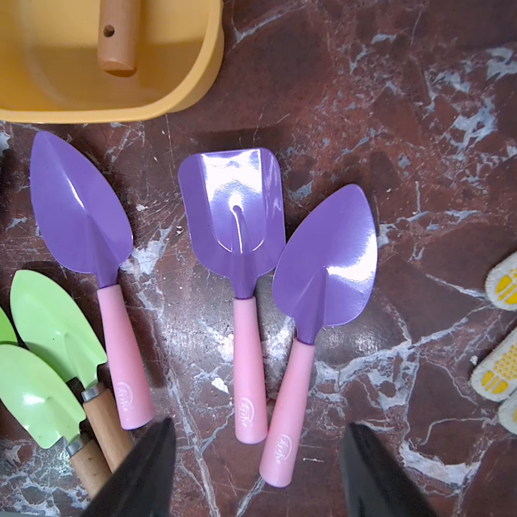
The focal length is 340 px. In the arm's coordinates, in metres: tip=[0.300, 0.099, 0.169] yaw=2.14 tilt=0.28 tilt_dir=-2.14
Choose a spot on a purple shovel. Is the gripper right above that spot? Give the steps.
Purple shovel: pixel (325, 272)
Spot straight below the gripper: (283, 274)
Error right in the image ≈ 0.029 m
Error up in the image ≈ 0.001 m
Image right, in the arm's axes = (cos(yaw), sin(yaw)) = (cos(2.14), sin(2.14)) = (-0.539, 0.842)
Image up, in the arm's axes = (-sin(yaw), cos(yaw)) = (-0.842, -0.539)
Move = error right × image right + error up × image up = 0.029 × (-0.539, 0.842) + 0.001 × (-0.842, -0.539) = (-0.016, 0.024) m
Goal = tip + move = (0.300, 0.099) + (-0.016, 0.024) = (0.284, 0.123) m
Length of the move = √((-0.016)² + 0.024²) = 0.029 m
Lined up (within 0.02 m)? 0.029 ≥ 0.02, so no
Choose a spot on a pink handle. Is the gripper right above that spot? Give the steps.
Pink handle: pixel (279, 456)
Spot straight below the gripper: (283, 274)
Error right in the image ≈ 0.001 m
Error up in the image ≈ -0.125 m
Image right, in the arm's axes = (cos(yaw), sin(yaw)) = (cos(2.14), sin(2.14)) = (-0.539, 0.842)
Image up, in the arm's axes = (-sin(yaw), cos(yaw)) = (-0.842, -0.539)
Move = error right × image right + error up × image up = 0.001 × (-0.539, 0.842) + (-0.125) × (-0.842, -0.539) = (0.105, 0.068) m
Goal = tip + move = (0.300, 0.099) + (0.105, 0.068) = (0.405, 0.167) m
Length of the move = √(0.105² + 0.068²) = 0.125 m
Lined up (within 0.02 m)? 0.125 ≥ 0.02, so no
